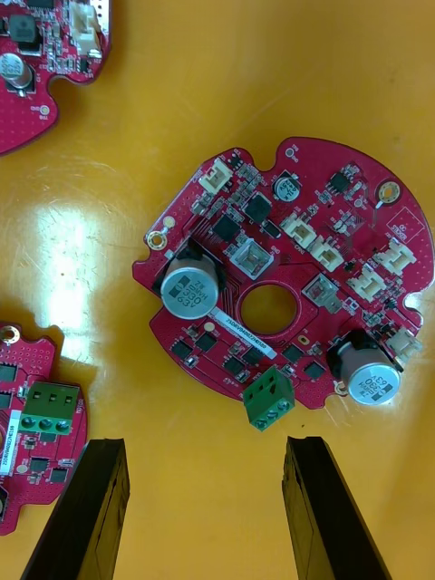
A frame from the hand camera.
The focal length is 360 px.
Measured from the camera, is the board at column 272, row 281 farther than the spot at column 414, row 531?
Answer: no
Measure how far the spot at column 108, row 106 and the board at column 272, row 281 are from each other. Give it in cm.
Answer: 7.2 cm
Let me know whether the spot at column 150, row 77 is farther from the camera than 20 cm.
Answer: no
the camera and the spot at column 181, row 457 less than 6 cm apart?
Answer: no
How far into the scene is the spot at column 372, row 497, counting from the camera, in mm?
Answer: 152 mm
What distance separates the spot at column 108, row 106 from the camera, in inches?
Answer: 4.1 in
